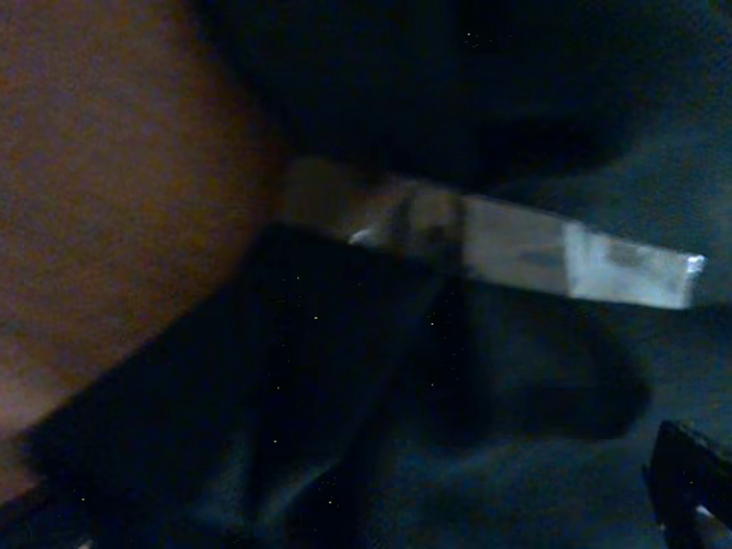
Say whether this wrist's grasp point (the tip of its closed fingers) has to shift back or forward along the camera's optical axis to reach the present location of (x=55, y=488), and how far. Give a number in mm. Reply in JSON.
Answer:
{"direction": "back", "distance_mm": 21}

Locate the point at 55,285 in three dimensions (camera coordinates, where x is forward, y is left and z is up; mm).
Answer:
(100, 59, -2)

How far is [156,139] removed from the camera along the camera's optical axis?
106 mm

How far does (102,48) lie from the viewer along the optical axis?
10.3 cm

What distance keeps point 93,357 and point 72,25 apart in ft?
0.212

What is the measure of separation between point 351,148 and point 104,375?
0.238 ft

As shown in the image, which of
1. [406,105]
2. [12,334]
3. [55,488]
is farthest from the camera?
[406,105]

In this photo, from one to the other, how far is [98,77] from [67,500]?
0.254ft

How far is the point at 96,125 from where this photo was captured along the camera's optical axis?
10.3 cm

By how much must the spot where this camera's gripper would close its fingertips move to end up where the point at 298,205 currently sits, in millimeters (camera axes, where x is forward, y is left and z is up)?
(22, 24, 50)

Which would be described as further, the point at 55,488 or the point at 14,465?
the point at 14,465

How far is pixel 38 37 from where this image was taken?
0.325ft

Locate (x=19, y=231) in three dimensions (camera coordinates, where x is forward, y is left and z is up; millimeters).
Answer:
(98, 64, 8)

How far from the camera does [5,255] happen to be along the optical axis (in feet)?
0.320

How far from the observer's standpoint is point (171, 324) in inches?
4.25

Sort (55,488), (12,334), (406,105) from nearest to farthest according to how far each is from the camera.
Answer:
(55,488)
(12,334)
(406,105)

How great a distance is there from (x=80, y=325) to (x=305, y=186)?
5.4 centimetres

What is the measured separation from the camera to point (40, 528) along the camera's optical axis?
6.8cm

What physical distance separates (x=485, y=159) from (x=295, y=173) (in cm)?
5.1

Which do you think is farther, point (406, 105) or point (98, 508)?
point (406, 105)

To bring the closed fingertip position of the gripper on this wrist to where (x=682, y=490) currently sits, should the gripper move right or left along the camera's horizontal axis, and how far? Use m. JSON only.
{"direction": "right", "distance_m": 0.046}

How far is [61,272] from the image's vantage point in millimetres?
101

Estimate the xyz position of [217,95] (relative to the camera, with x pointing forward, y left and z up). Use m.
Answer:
(0.110, 0.032, 0.039)

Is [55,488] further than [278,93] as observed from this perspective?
No

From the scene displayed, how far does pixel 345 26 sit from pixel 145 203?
0.060 meters

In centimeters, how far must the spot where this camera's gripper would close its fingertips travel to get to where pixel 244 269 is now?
5.3

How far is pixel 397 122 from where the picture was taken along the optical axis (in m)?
0.122
